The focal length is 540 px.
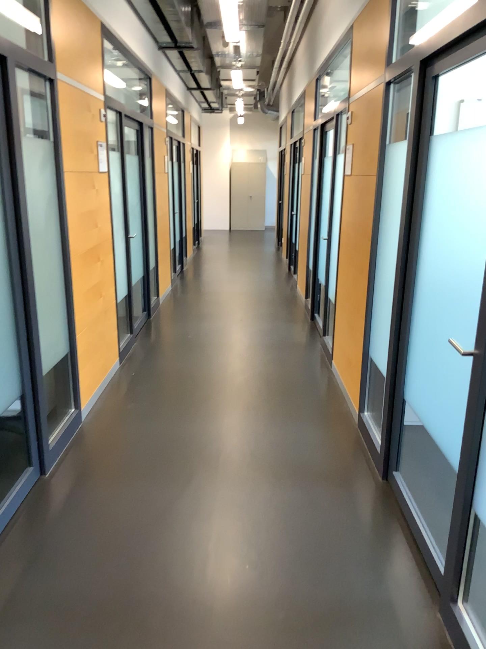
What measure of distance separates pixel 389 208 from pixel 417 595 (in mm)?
1854

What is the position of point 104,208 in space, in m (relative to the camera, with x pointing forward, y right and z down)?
(4.00, -1.03, -0.81)

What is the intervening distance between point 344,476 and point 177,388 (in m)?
1.62

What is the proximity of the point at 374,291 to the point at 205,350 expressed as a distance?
2.18 m

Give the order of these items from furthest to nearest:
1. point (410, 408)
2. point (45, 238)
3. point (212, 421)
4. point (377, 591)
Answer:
1. point (212, 421)
2. point (45, 238)
3. point (410, 408)
4. point (377, 591)

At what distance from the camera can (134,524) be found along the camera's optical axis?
2.49m

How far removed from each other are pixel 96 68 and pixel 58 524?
299 cm

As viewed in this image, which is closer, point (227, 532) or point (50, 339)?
point (227, 532)

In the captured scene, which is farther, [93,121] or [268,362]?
[268,362]

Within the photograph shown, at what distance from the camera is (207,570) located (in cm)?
221

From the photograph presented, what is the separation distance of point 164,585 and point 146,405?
5.76ft

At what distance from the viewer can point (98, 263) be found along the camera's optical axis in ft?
12.9

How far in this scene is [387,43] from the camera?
2.91 meters

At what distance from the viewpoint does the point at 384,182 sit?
9.94 feet

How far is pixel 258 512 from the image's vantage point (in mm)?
2600

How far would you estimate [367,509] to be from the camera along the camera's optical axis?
8.61 feet

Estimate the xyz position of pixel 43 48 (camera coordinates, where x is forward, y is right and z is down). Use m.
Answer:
(2.91, -1.08, -1.45)

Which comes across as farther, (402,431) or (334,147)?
(334,147)

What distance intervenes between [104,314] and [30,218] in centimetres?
138

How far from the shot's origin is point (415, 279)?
244 centimetres

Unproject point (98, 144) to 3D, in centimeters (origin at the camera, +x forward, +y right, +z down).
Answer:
(390, -104, -125)

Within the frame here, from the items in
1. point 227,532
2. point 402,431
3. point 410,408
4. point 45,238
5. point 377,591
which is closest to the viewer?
point 377,591

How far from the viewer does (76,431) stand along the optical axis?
3.37m
